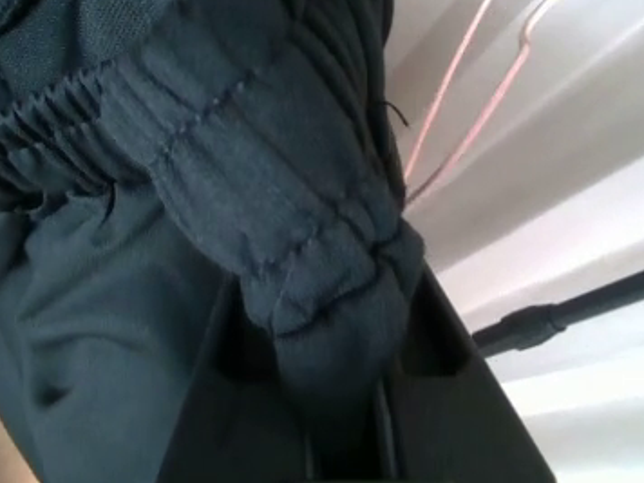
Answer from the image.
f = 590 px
From this vantage point, how far off is the spot at (x=601, y=422) in mm? -> 918
From this vantage point, how far off is the spot at (x=496, y=122) in mm? -> 710
From this vantage point, how far off is the spot at (x=634, y=413) in mm? -> 863
From this vantage point, how far off is the spot at (x=413, y=37) in mm? -> 712
From this vantage point, how far off is the spot at (x=619, y=17) in mm? -> 548
